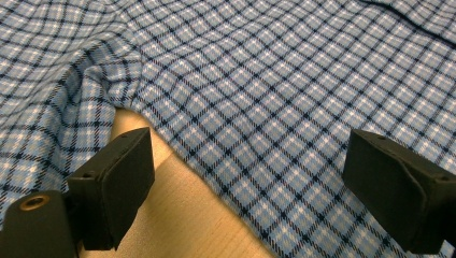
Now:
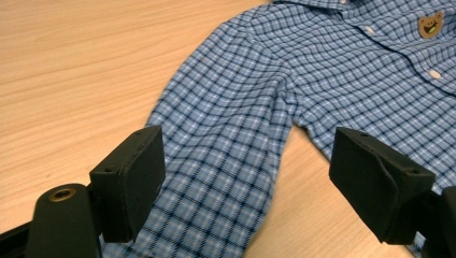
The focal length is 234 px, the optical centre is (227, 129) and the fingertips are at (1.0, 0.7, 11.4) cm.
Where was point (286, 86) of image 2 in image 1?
[115, 53]
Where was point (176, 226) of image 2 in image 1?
out of view
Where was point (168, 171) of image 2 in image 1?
out of view
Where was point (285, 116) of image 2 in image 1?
[95, 108]
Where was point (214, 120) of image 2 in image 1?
out of view
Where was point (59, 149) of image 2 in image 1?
out of view
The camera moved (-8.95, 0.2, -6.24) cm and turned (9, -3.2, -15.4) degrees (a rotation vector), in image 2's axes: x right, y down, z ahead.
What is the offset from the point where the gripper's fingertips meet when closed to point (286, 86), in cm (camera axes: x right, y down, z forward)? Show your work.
Same point in image 1: (115, 53)
Lens distortion: small
Without the rotation = (115, 53) rotated by (-9, 3.2, 15.4) degrees = (153, 70)
Parallax in x = 153 - 286 = -133 px
Pixels from centre = 153 - 227 = -74 px
Depth = (focal length * move right - pixels from centre * move ahead) / parallax = (234 * (-8.95) - (-74) * (-6.24)) / (-133) = (-2094.3 - 461.76) / (-133) = -2556.06 / (-133) = 19.2 cm
Right of the camera = (x - centre x) * depth / focal length = (286 - 227) * 19.2 / 234 = 4.8 cm
Down from the camera = (y - centre y) * depth / focal length = (86 - 129) * 19.2 / 234 = -3.5 cm
From the fingertips = (right, down, depth) - fingertips = (4.8, -3.5, 19.2) - (1.0, 0.7, 11.4) = (3.8, -4.2, 7.8) cm
Between the fingers? no
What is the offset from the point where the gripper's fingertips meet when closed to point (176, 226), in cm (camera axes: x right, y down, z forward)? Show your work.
Same point in image 1: out of view, so can't triangulate
Depth by eye ≈ 11.9 cm
Right of the camera = (x - centre x) * depth / focal length = (176 - 227) * 11.9 / 234 = -2.6 cm
Down from the camera = (y - centre y) * depth / focal length = (226 - 129) * 11.9 / 234 = 4.9 cm
From the fingertips = (right, down, depth) - fingertips = (-2.6, 4.9, 11.9) - (1.0, 0.7, 11.4) = (-3.6, 4.2, 0.5) cm
Between the fingers? no
